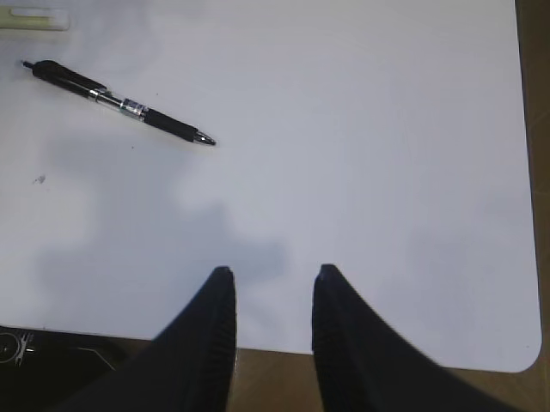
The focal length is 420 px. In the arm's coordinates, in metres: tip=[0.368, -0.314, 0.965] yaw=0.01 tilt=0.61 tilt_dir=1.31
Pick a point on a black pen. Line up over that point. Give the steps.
Black pen: pixel (48, 70)
Going straight down, the gripper lands at: (219, 265)
Offset right in the picture ≈ -0.123 m
Offset up in the picture ≈ 0.138 m
Picture right, in the arm's axes = (cos(yaw), sin(yaw)) = (cos(0.01), sin(0.01)) = (1.000, 0.010)
Picture up, in the arm's axes = (-sin(yaw), cos(yaw)) = (-0.010, 1.000)
Move = offset right · picture right + offset up · picture up = -0.123 · (1.000, 0.010) + 0.138 · (-0.010, 1.000) = (-0.124, 0.137) m
Target = tip + move = (0.368, -0.314) + (-0.124, 0.137) = (0.244, -0.177) m
Distance to move = √((-0.124)² + 0.137²) = 0.185 m
Lined up to begin with (within 0.02 m)? 0.185 ≥ 0.02, so no
